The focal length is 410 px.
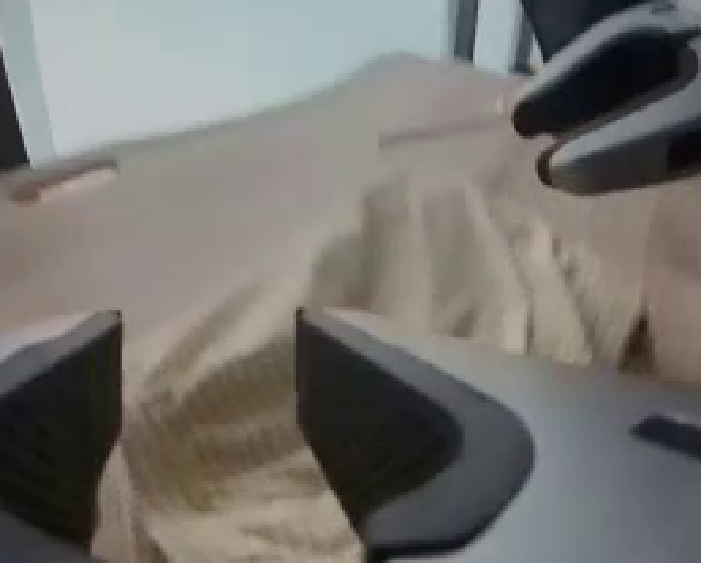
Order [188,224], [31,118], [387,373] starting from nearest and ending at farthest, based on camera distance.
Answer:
[387,373] → [188,224] → [31,118]

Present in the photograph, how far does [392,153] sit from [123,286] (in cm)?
30.9

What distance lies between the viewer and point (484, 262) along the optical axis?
1.005 ft

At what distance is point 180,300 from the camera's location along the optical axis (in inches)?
10.77

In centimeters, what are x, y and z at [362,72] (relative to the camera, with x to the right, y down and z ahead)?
(3.7, -34.1, 64.1)

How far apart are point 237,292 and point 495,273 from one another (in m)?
0.175

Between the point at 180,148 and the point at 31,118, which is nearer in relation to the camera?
the point at 180,148

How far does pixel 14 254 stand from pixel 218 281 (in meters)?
0.174

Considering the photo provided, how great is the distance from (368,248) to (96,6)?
26.57 inches

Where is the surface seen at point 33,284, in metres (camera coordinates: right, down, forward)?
(-0.226, 0.020, 0.253)

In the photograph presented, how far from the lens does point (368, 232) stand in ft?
0.974

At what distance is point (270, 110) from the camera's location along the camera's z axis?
0.502 meters

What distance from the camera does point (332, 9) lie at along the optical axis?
0.978 metres

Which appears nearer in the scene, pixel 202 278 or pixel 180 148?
pixel 202 278

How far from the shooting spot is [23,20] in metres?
0.428

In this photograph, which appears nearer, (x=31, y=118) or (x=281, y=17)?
(x=31, y=118)

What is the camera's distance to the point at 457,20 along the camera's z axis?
1460 millimetres

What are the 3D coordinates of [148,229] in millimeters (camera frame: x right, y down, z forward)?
(-166, -35, 317)

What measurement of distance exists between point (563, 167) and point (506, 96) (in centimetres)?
49.0

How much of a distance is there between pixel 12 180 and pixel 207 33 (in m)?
0.600

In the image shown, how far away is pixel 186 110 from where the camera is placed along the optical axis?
0.801 metres

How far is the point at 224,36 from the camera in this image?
0.765m

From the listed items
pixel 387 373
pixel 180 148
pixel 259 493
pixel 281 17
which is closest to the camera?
pixel 387 373
